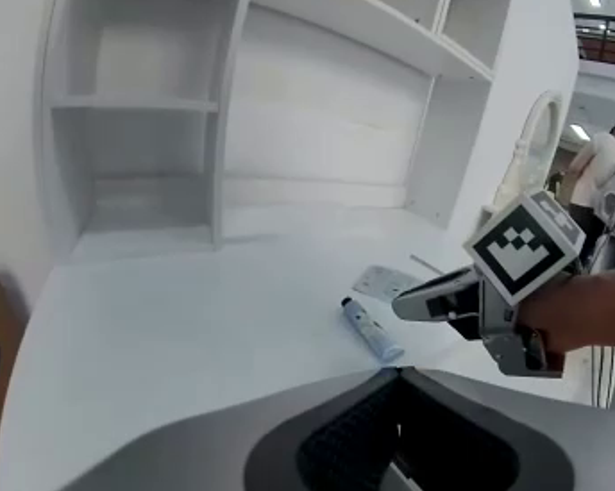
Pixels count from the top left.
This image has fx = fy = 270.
Taking depth into account, point (478, 43) and point (592, 33) are 443.9 centimeters apart.
Point (263, 366) is at a depth of 30.5 centimeters.
From point (474, 197) to point (517, 416) it is 148.8 centimeters.
Of the two, point (517, 416) and point (460, 290), the one nearest the camera is point (517, 416).
Comparing point (219, 350) with point (478, 43), the object at greater depth is point (478, 43).
Point (592, 33) has a depth from the camera of 183.4 centimeters.
Measured from the camera, point (474, 197) is 124.5 centimeters away.
